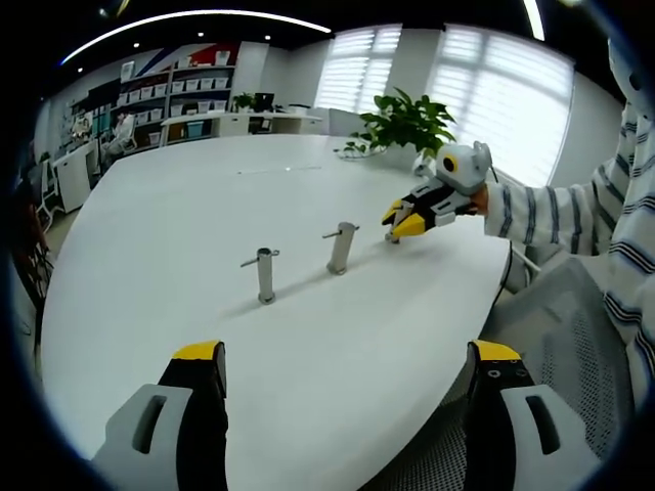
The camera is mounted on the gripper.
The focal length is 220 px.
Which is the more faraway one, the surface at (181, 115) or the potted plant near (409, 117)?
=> surface at (181, 115)
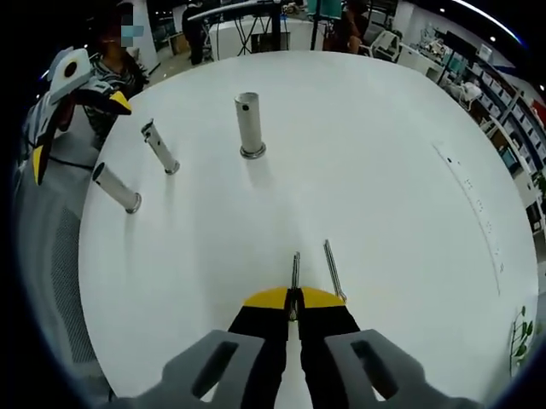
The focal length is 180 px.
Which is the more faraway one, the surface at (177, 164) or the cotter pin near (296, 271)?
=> surface at (177, 164)
